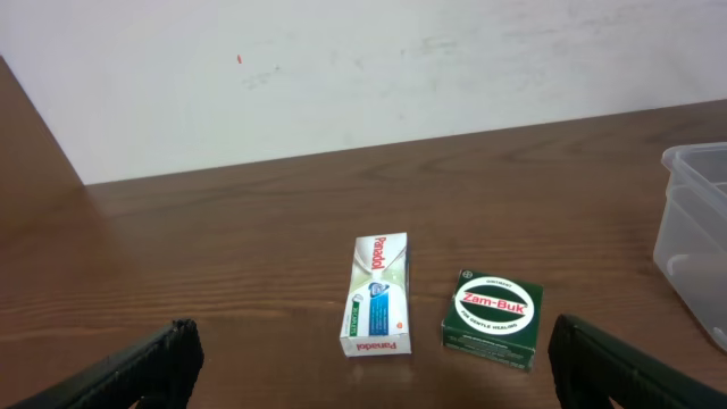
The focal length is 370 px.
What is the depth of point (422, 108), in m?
0.580
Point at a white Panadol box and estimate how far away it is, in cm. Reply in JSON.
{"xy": [375, 328], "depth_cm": 26.8}
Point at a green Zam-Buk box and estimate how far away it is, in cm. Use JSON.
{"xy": [491, 322], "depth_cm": 26.0}
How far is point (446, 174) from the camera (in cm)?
49.7
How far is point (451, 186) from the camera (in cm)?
46.9
